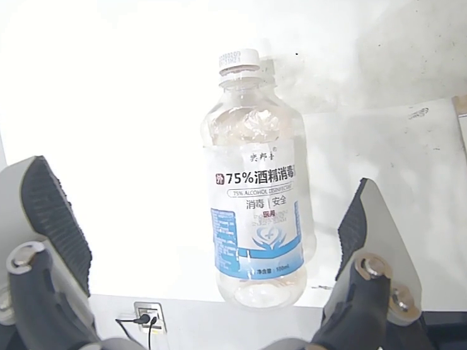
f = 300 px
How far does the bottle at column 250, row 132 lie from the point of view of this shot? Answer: Roughly 19.1 centimeters.
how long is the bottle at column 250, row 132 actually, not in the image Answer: Roughly 17.4 centimeters.
